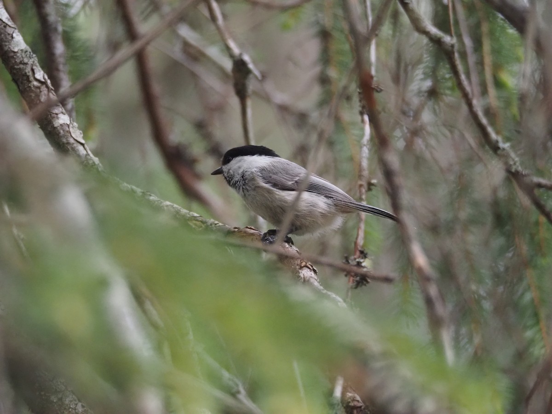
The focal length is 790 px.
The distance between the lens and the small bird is 0.473 m.
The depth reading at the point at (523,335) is 0.379 m.
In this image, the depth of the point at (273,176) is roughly 0.475 m.
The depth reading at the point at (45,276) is 0.226 m.
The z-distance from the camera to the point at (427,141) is 0.418 m.
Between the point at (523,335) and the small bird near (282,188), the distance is 0.165 m.
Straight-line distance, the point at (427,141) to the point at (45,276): 0.247 m.
